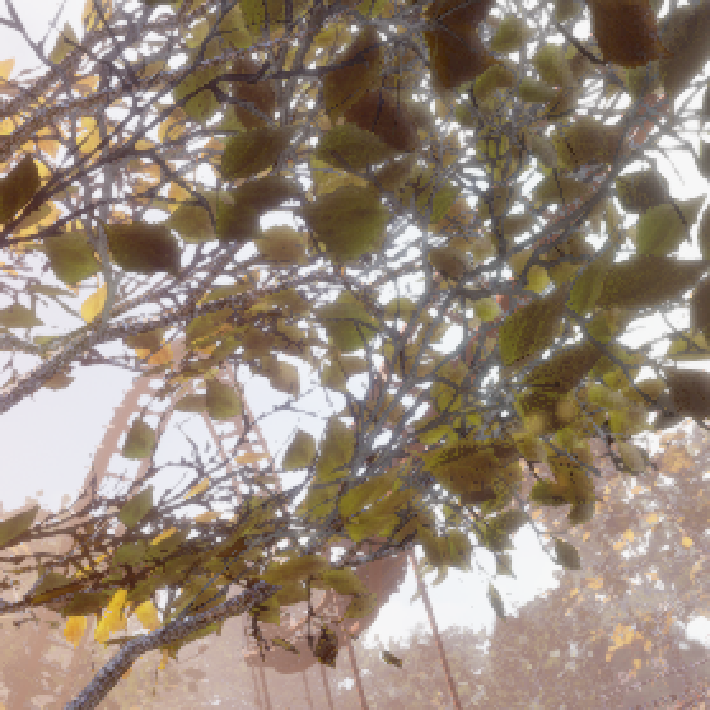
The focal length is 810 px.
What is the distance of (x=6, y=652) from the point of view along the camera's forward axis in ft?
99.1

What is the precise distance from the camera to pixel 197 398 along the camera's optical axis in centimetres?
402

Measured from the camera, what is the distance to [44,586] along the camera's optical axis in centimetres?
367

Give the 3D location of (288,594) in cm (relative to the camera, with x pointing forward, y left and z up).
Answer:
(362, 28, -108)

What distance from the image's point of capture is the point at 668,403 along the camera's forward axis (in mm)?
3273

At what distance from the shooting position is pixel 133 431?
387 centimetres

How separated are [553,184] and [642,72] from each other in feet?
1.49

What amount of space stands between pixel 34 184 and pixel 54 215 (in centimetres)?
405

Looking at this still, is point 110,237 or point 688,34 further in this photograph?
point 688,34

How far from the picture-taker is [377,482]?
2240mm

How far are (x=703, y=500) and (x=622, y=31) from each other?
214 ft

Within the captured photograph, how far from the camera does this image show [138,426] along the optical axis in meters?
3.87

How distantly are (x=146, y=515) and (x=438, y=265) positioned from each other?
2.02 meters

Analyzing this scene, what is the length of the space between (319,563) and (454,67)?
1.43 m

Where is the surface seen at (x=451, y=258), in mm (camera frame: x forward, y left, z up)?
(2651, -325, 308)

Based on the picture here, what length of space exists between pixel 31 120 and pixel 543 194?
62.0 inches

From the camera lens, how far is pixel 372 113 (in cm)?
193

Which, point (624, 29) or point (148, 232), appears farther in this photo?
point (148, 232)

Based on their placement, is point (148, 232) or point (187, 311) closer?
point (148, 232)

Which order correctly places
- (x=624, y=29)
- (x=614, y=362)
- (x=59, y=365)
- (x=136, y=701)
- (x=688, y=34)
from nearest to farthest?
(x=624, y=29)
(x=688, y=34)
(x=614, y=362)
(x=59, y=365)
(x=136, y=701)

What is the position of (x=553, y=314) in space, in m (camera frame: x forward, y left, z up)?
(2.15, -0.54, 0.11)

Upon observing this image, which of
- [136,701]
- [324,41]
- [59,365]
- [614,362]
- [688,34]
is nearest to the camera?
[688,34]

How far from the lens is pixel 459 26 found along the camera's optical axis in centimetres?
172
